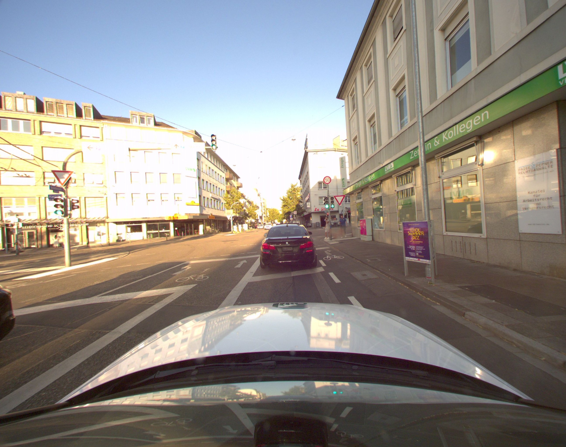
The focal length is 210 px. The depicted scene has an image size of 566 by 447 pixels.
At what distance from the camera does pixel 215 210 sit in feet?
141

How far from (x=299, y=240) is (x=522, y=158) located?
529cm

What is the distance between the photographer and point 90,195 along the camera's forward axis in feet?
92.8

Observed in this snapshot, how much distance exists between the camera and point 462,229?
20.4ft

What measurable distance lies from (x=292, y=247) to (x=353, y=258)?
2809mm

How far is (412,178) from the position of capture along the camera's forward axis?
8168 mm

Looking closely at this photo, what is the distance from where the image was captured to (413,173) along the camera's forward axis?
8.26m

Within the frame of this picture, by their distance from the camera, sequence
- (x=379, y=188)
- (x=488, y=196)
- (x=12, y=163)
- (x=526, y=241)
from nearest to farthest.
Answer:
(x=526, y=241) < (x=488, y=196) < (x=379, y=188) < (x=12, y=163)

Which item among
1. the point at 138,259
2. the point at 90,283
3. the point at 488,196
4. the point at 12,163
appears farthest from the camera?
the point at 12,163

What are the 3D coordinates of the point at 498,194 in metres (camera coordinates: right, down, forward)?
(5.04, -0.65, 5.04)

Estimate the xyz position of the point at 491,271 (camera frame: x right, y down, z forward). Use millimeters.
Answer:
(4570, 1087, 4736)

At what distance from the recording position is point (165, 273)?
681 cm

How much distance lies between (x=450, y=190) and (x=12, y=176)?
42.8 metres

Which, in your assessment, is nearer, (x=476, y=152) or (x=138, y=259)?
(x=476, y=152)

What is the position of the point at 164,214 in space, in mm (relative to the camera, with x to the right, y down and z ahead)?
(-18328, -1163, 31590)

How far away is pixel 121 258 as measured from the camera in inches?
464

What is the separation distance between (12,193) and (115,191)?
992 centimetres

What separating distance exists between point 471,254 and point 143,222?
3575 centimetres

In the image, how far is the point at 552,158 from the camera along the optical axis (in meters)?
3.98

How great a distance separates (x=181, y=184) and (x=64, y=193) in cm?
1356

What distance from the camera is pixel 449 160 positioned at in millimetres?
6903

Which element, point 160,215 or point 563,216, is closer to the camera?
point 563,216

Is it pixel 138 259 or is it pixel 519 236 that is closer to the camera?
pixel 519 236
